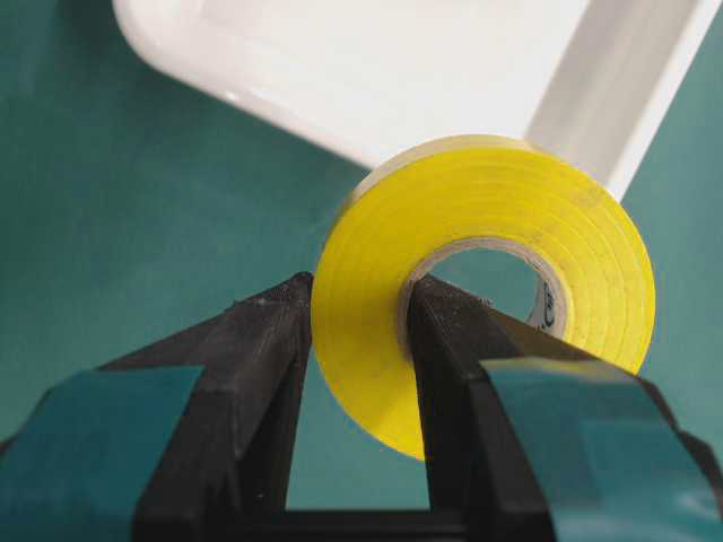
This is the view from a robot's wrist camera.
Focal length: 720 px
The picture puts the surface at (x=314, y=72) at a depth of 32.1 cm.
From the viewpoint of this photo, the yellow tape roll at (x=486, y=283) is 33.9 cm away.
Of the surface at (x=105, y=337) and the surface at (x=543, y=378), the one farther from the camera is the surface at (x=105, y=337).
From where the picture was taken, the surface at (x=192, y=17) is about 31.5 cm away.
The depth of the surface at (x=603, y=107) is 31.2 cm.
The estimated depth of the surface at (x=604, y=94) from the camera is 31.5 cm.
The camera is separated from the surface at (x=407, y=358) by 14.9 cm.
